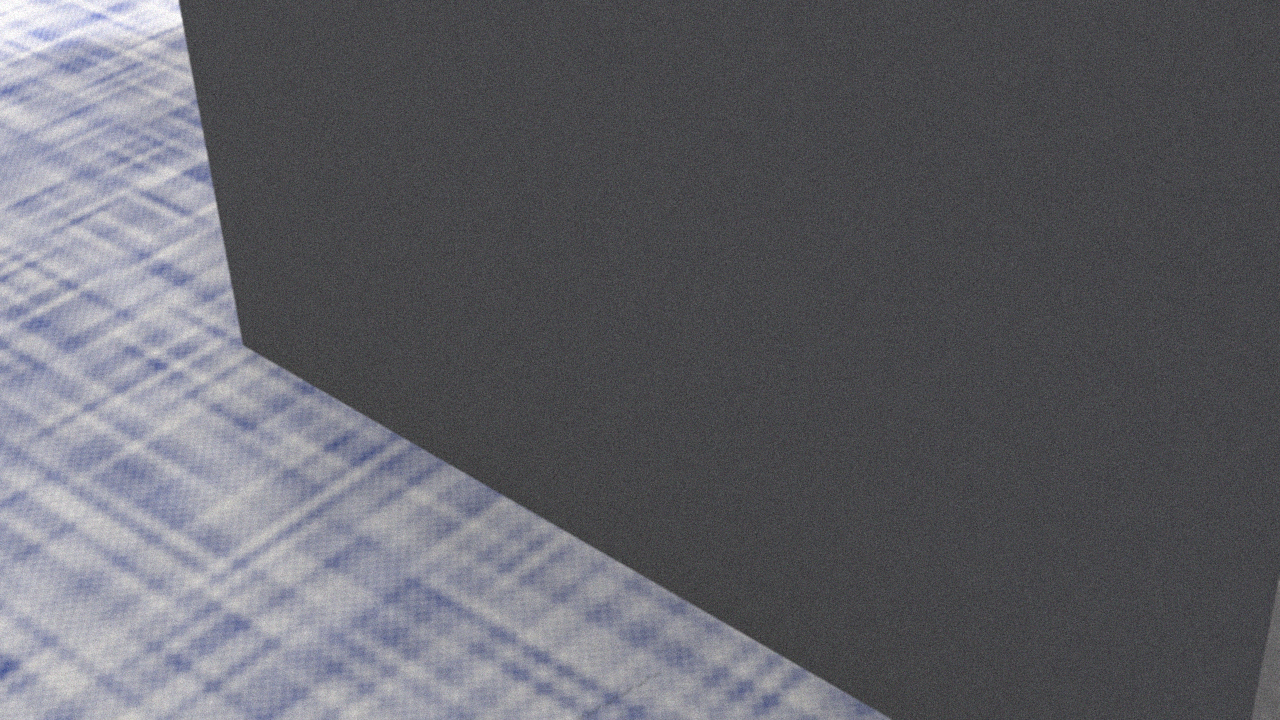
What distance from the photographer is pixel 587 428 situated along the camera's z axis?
0.38 m

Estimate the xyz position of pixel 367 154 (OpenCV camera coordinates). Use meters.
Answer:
(-0.055, -0.042, 0.391)

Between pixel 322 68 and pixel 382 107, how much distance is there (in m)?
0.02

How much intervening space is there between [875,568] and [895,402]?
0.04m

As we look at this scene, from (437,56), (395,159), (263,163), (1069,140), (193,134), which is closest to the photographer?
(1069,140)

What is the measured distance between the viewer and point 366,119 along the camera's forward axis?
1.266ft

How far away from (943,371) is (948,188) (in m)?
0.03

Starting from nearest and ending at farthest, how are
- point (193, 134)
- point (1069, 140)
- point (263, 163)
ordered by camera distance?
1. point (1069, 140)
2. point (263, 163)
3. point (193, 134)

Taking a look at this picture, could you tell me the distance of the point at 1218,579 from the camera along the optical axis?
285 mm

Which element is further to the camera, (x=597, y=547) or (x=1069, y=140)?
(x=597, y=547)

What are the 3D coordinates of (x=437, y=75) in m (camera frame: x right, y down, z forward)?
(-0.038, -0.054, 0.363)

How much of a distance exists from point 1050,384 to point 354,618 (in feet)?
0.52

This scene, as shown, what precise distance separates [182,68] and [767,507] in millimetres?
317

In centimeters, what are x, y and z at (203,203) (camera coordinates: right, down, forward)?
(-11.9, -4.3, 52.5)

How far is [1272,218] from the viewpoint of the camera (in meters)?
0.25

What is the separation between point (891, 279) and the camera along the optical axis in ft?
1.00

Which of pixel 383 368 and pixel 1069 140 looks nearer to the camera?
pixel 1069 140

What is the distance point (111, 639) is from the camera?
0.38 m

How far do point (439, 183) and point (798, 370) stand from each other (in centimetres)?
9.0

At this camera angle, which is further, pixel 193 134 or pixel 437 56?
pixel 193 134

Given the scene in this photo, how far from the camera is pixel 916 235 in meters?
0.30

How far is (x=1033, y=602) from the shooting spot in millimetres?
315

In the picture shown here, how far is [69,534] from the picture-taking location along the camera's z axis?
1.342 ft
